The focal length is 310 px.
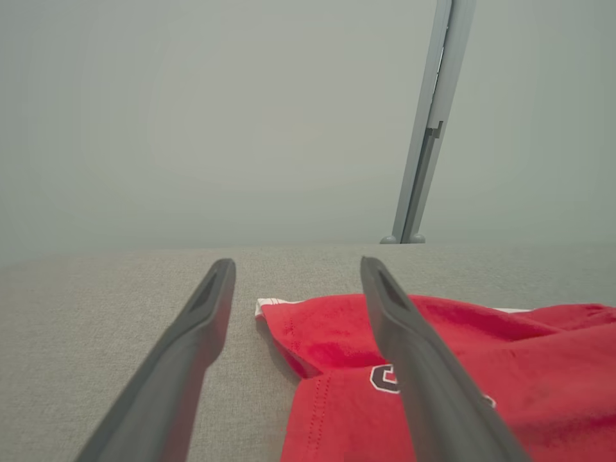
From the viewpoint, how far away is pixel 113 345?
0.243 meters

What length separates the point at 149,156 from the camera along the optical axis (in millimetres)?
600

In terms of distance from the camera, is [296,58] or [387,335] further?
[296,58]

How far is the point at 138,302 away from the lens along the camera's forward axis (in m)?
0.294

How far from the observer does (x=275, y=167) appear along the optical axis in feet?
2.136

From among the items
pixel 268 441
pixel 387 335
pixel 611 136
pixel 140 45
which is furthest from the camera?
pixel 611 136

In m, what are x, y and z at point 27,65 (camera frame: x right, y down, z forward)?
(-0.468, -0.278, 0.505)

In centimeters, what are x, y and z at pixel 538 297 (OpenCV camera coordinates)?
(25.1, 7.2, 33.6)

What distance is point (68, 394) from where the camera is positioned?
0.662 ft

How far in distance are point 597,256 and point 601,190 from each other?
48.9 centimetres

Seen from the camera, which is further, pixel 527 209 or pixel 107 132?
pixel 527 209

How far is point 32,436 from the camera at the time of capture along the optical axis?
175 millimetres

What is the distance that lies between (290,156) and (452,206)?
41.3 centimetres

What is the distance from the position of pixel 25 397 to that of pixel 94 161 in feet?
1.656

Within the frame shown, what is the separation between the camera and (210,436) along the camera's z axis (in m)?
0.183

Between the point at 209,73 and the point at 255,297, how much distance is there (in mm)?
448

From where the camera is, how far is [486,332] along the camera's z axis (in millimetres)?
246
